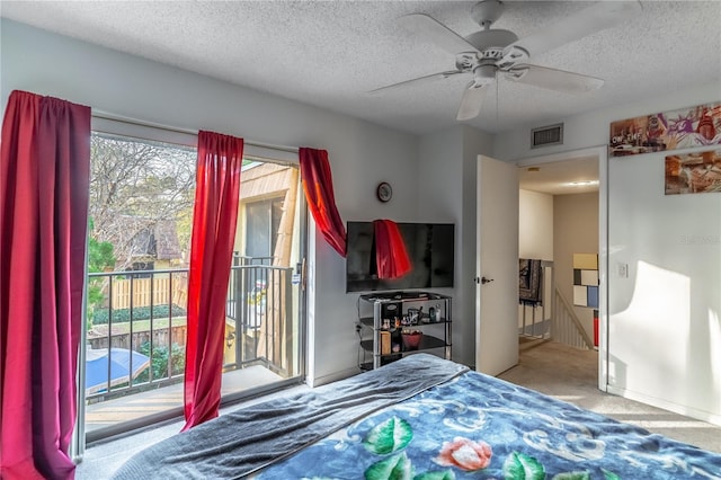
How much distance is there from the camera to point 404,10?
1.77 meters

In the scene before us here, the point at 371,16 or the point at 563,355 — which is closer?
the point at 371,16

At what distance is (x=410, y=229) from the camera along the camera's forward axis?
3.35 m

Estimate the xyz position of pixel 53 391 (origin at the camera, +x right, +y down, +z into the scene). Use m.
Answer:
(-1.56, 0.77, 1.83)

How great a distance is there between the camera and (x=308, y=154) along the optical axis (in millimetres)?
2953

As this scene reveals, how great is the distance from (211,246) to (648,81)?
3.24 m

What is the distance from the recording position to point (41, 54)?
195 cm

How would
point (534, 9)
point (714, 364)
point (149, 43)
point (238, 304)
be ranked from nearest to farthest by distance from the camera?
1. point (534, 9)
2. point (149, 43)
3. point (714, 364)
4. point (238, 304)

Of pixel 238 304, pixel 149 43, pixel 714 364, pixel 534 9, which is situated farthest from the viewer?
pixel 238 304

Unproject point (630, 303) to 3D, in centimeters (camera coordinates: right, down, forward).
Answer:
(219, 52, 294)

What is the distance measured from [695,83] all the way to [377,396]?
10.2ft

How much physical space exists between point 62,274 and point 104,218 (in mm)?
673

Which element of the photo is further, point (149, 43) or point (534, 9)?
point (149, 43)

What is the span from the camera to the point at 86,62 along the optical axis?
6.84ft

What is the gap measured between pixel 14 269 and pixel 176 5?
1516 millimetres

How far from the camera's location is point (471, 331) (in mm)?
3664

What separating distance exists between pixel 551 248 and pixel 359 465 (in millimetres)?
6264

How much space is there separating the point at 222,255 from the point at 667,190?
3306mm

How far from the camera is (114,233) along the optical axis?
8.34 ft

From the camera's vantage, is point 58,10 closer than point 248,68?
Yes

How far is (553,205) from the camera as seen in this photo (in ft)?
21.0

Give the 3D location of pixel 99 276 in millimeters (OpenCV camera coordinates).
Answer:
(-1868, 262, 2594)

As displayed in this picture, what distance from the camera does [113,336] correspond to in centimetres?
287
